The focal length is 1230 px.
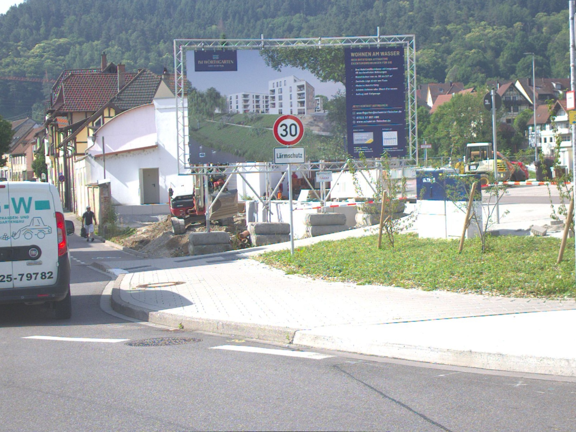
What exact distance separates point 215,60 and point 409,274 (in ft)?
58.2

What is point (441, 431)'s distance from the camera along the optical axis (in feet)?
25.7

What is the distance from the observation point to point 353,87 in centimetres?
3356

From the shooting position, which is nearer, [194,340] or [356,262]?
[194,340]

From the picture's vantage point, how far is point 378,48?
33.6 m

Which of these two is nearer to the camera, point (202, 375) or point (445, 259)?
point (202, 375)

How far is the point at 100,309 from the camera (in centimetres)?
1710

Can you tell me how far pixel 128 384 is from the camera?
9.80 meters

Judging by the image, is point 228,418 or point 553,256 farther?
point 553,256

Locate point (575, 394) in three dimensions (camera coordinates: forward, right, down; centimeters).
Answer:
(893, 207, 128)

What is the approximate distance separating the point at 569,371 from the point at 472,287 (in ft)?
16.3

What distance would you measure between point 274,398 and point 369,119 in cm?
2504

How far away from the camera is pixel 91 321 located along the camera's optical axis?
15565 mm

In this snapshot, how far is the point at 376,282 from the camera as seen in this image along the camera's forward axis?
627 inches

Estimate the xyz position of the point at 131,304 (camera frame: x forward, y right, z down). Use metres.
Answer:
(16.64, -2.12, 1.19)

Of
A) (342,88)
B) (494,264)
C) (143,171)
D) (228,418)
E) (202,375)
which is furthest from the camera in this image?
(143,171)

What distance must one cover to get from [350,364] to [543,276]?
16.2 ft

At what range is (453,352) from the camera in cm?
1045

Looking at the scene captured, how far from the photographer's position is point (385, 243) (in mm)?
22753

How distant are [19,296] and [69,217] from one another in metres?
1.18

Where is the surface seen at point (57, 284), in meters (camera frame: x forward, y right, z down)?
(15.45, -2.89, 0.85)

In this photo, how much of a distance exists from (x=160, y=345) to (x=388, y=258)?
716 cm

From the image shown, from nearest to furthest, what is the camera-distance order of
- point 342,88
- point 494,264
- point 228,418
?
point 228,418, point 494,264, point 342,88
